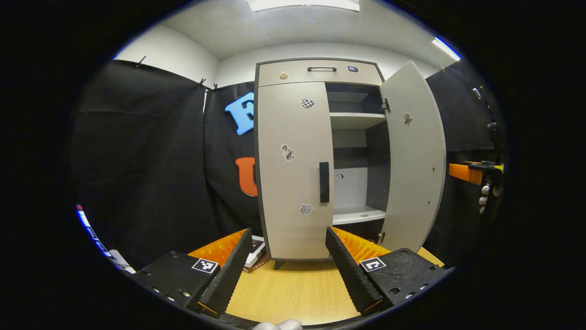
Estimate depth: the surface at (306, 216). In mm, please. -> Looks like 492 mm.
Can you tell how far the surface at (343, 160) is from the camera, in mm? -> It's 730 mm away.
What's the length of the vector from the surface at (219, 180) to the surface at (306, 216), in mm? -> roughly 741 mm
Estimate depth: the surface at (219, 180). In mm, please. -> About 962 mm from the camera.
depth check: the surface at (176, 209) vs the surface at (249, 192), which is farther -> Probably the surface at (249, 192).
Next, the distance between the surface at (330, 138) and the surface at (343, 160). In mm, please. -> Close to 307 mm.
